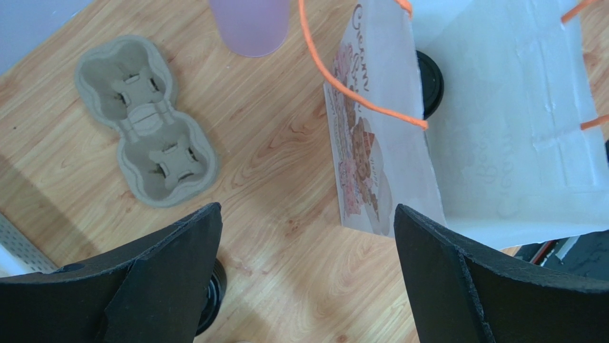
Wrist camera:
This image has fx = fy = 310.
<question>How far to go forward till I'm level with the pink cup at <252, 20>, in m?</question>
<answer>roughly 0.294 m</answer>
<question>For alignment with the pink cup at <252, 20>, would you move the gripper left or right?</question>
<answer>left</answer>
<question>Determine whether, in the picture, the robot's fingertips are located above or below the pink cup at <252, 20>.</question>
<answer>below</answer>
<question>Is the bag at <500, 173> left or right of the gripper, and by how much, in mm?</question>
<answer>right 173 mm</answer>
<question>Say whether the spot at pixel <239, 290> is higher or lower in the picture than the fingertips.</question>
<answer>lower</answer>
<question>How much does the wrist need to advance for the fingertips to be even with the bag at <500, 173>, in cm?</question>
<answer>roughly 9.9 cm</answer>
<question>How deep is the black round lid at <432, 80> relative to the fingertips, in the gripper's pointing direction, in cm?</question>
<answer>roughly 22.5 cm</answer>
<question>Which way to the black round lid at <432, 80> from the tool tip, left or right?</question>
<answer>right</answer>
